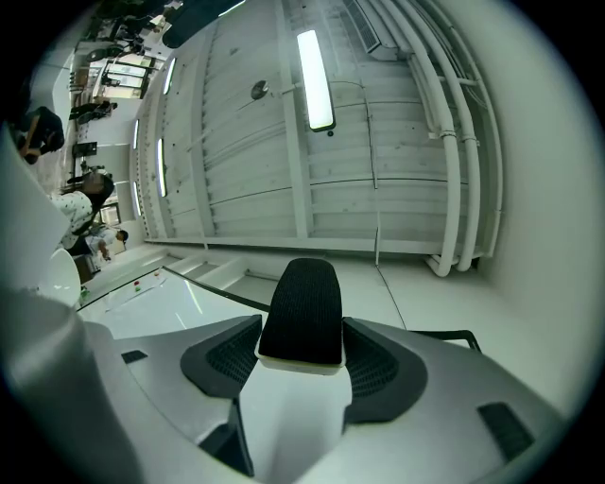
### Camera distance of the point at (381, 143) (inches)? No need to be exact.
40 in

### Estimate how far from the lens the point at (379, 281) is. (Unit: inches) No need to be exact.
36 in

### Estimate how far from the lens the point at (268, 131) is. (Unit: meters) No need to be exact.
1.33 m

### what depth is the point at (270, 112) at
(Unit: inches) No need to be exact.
49 in

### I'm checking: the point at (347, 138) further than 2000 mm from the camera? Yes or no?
no

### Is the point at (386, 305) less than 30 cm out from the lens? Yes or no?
no

